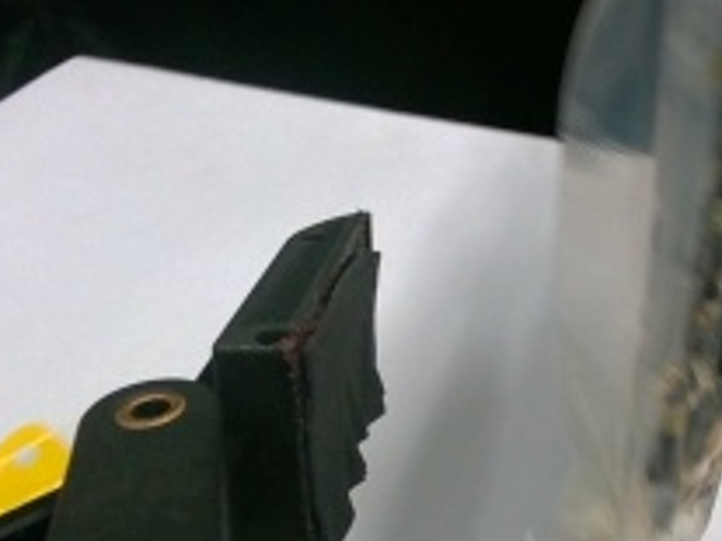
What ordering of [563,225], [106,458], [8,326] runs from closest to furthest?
[106,458] < [8,326] < [563,225]

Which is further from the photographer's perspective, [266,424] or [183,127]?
[183,127]

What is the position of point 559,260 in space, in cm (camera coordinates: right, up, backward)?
(10.9, 0.6, -40.1)

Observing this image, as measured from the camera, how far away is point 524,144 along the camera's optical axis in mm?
499

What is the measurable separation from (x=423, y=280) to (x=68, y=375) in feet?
0.551

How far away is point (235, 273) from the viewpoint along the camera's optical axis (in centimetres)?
39.9

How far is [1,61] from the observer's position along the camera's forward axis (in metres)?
1.398

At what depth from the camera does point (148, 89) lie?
550mm

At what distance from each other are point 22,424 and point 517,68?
71.3 centimetres

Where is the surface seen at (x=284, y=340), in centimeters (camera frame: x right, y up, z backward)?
(-0.7, -0.7, -7.9)

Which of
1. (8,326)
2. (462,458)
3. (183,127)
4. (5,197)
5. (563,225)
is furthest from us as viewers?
(183,127)

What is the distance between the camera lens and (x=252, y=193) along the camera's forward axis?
45.4 cm

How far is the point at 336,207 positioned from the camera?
0.442 m

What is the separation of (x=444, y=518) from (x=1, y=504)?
15.1 cm

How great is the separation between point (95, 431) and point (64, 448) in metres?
0.224

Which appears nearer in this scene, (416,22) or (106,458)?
(106,458)

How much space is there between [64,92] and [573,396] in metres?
0.405

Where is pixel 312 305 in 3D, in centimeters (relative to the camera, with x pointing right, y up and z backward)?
(-0.5, -0.4, -8.5)

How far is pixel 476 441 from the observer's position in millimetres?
314

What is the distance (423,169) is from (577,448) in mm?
221

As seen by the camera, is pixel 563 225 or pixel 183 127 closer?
pixel 563 225

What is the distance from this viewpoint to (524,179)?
465mm

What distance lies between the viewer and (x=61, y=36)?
1359 mm
